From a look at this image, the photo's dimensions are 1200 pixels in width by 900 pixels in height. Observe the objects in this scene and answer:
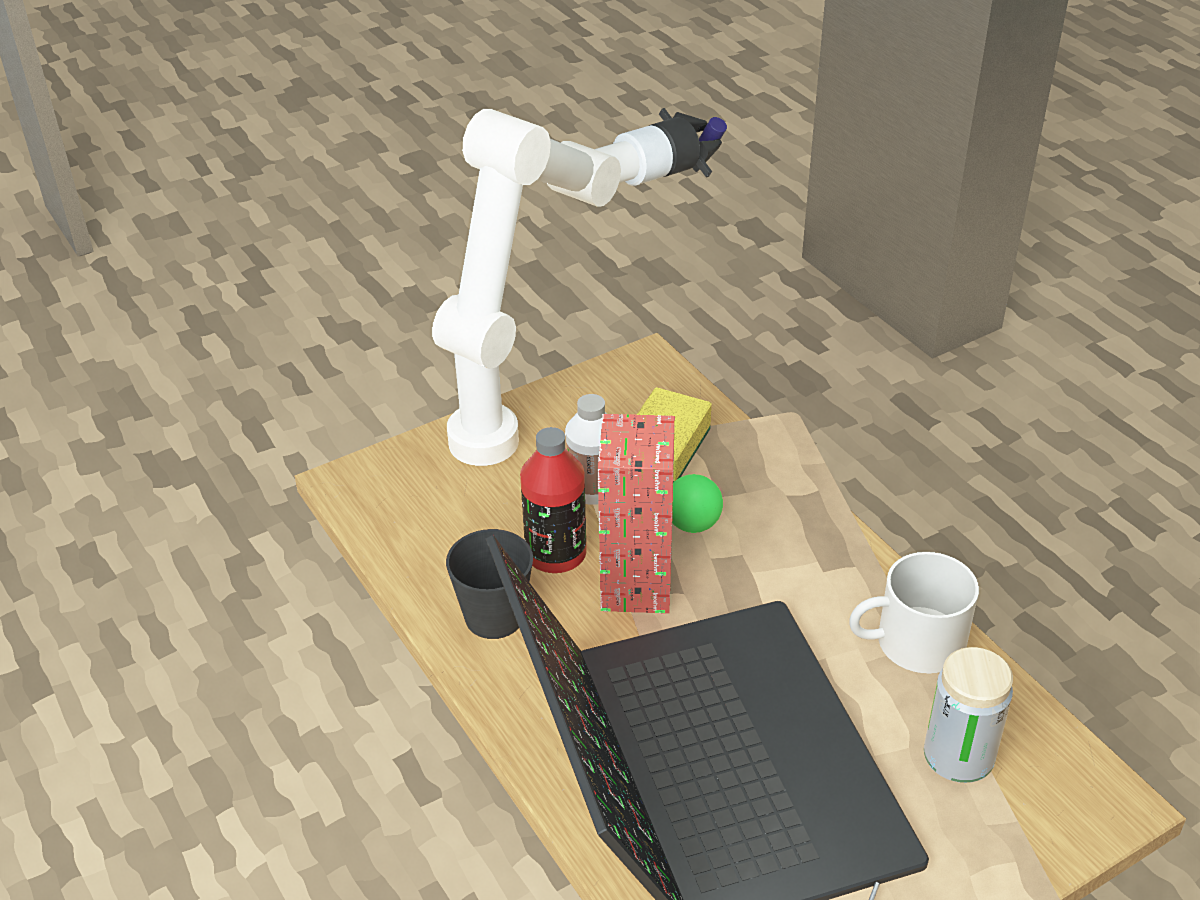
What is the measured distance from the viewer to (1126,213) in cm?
343.9

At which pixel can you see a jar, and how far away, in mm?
(968,714), 1336 mm

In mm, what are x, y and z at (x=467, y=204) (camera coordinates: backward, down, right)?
(-3506, -569, -307)

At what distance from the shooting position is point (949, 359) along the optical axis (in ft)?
10.002

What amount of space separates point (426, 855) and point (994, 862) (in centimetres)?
107.0

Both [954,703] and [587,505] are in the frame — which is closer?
[954,703]

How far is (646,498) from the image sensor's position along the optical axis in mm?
1462

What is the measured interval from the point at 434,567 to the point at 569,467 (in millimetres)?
199

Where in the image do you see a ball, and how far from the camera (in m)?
(696,503), 1.615 m

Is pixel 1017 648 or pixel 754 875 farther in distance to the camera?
pixel 1017 648

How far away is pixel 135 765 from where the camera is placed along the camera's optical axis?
2.325 metres

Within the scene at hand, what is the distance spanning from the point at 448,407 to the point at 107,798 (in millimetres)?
1014

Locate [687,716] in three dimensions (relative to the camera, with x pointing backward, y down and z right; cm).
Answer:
(-145.4, 25.6, 8.4)

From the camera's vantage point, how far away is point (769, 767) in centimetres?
140.7

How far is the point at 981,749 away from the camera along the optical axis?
1.367 meters

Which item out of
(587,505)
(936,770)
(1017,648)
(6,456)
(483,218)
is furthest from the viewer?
(6,456)

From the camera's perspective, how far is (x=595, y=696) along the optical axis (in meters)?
1.444

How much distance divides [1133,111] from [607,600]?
277.7 cm

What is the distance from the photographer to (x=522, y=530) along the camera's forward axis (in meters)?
1.665
